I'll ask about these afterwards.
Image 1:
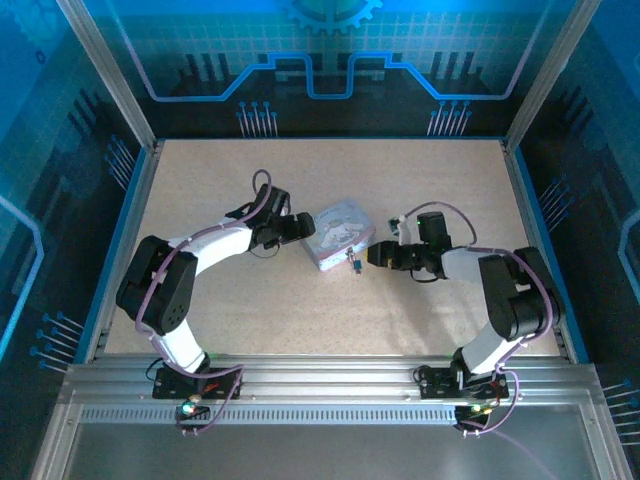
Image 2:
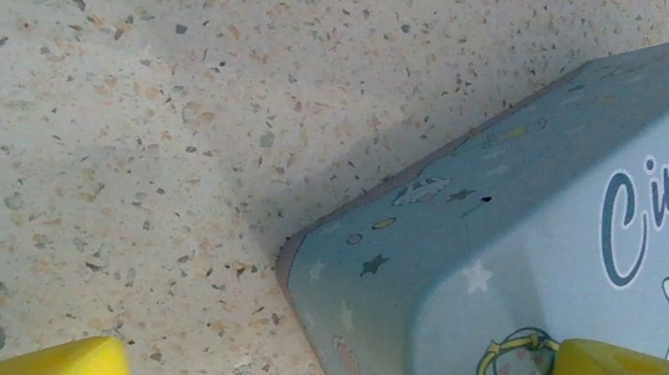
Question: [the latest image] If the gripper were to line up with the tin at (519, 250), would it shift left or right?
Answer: right

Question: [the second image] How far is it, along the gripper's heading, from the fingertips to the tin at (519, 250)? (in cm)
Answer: 0.7 cm

